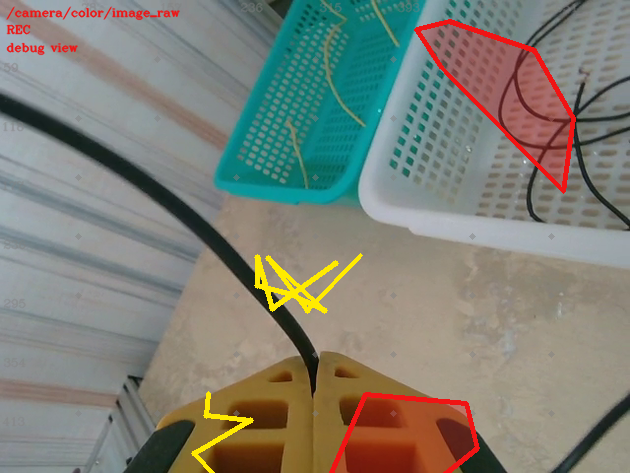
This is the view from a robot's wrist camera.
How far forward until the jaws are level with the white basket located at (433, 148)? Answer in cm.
26.1 cm
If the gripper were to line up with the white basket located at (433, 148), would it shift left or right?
Right
